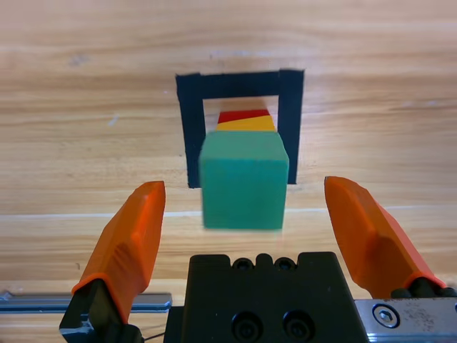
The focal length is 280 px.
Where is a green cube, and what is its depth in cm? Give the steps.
Position in the image: (243, 163)
Endpoints: (199, 179), (287, 180)
Size in pixels = sqrt((287 - 199)**2 + (180 - 179)**2) = 88 px
Physical size ~ 4.0 cm
Depth = focal length * physical size / size in pixels = 280 * 4.0 / 88 = 12.7 cm
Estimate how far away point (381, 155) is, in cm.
25.1
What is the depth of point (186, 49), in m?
0.22
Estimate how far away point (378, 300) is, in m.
0.07
